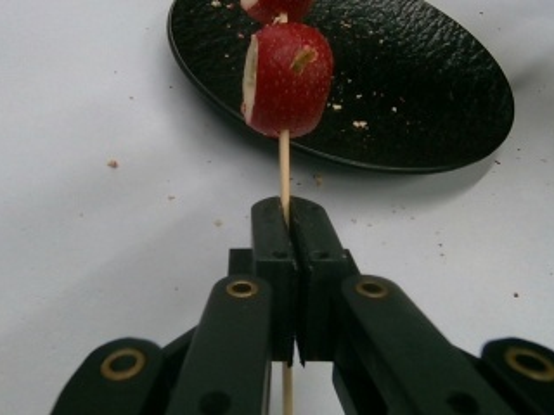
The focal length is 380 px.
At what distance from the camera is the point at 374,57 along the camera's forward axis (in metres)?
0.25

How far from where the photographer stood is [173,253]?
0.483 feet

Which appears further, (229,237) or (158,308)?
(229,237)

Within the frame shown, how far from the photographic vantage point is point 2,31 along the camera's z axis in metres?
0.20

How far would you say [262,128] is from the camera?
0.10m

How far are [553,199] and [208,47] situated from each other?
0.684ft

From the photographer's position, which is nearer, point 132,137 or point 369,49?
point 132,137

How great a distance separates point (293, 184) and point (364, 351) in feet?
0.41

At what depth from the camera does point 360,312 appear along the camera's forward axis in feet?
0.22

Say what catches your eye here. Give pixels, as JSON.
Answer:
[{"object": "thin wooden skewer", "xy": [284, 168]}]

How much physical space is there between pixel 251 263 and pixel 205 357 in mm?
33

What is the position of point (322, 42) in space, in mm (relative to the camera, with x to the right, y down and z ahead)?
(11, -41, 93)

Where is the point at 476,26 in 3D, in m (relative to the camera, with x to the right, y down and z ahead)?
(0.171, -0.156, 0.337)

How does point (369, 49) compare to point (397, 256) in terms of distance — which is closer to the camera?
point (397, 256)

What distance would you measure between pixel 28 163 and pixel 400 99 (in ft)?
0.66

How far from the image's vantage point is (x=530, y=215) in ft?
0.68

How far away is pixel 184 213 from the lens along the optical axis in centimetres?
15.9

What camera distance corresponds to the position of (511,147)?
24.1 centimetres
